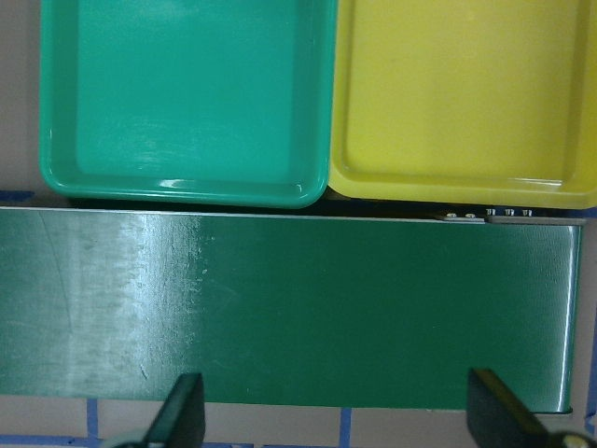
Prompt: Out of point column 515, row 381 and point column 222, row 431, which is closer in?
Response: point column 515, row 381

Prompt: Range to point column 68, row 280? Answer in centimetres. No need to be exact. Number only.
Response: 34

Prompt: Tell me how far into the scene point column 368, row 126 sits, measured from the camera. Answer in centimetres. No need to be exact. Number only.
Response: 40

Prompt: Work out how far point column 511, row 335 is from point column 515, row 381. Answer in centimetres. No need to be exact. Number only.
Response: 4

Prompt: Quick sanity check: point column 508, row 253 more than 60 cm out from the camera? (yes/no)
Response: no

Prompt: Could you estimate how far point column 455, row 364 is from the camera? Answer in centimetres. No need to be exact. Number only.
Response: 34

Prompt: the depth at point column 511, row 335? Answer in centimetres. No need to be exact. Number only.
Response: 34

